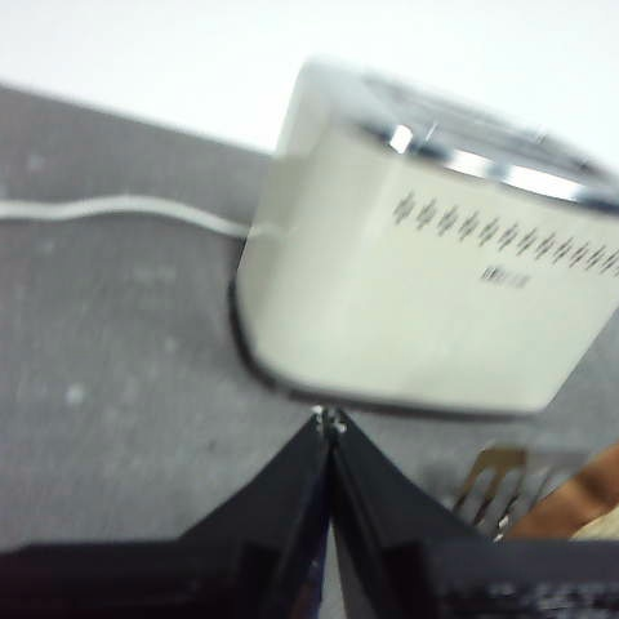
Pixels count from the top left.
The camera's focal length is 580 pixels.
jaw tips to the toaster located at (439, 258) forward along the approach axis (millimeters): 200
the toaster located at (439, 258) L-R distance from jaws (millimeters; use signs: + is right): +61
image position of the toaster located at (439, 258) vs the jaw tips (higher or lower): higher
